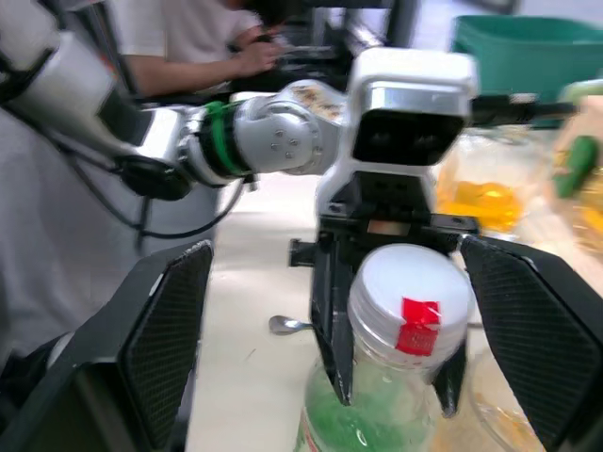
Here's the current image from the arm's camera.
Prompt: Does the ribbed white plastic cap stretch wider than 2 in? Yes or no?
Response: No

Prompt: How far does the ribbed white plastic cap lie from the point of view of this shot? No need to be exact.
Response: 4 in

